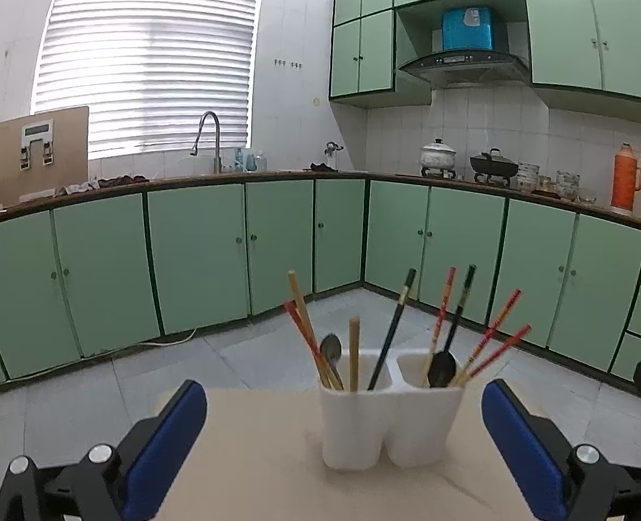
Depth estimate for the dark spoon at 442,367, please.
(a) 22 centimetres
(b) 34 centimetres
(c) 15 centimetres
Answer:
b
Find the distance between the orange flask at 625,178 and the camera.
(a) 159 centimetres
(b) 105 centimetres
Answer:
b
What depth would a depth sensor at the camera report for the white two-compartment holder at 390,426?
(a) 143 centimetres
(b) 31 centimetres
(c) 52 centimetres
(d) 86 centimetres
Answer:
b
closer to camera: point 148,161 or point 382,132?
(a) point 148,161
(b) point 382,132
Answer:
a
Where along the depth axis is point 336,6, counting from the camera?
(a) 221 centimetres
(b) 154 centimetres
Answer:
a
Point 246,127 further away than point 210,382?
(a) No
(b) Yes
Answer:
b
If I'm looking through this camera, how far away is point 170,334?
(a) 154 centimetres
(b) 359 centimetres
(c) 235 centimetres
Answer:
a
